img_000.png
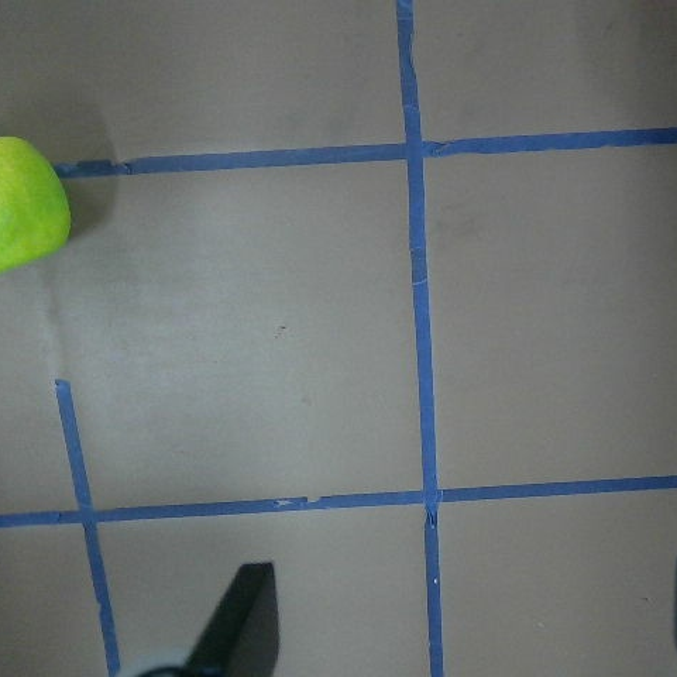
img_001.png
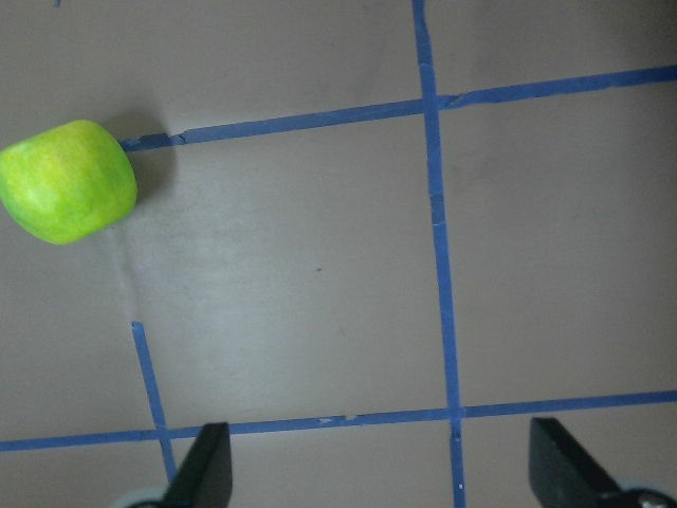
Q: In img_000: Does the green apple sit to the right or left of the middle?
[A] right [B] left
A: [B]
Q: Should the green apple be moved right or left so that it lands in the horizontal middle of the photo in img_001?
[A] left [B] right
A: [B]
